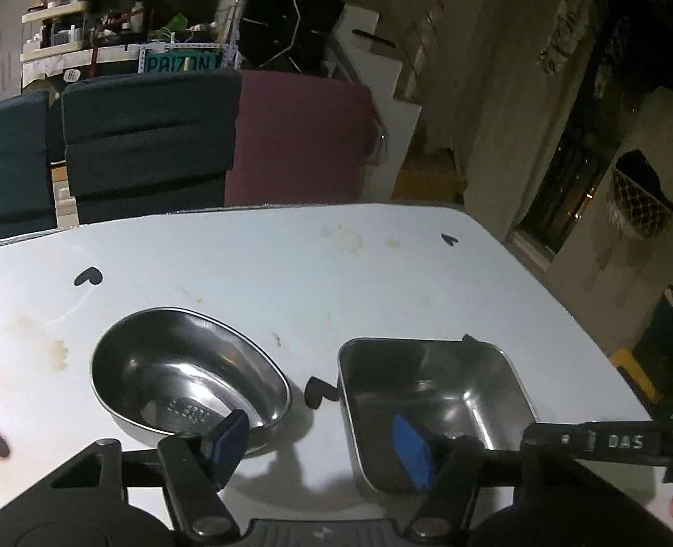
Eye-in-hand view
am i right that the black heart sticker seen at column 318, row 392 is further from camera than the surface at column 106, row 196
no
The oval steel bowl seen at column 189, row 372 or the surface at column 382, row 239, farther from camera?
I'd go with the surface at column 382, row 239.
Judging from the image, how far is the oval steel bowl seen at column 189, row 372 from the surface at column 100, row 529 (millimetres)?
About 170 mm apart.
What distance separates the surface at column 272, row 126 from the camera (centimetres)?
Maybe 146 cm.
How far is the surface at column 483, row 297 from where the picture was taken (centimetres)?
Roughly 37 cm.
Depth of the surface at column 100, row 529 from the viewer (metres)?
0.04 m.
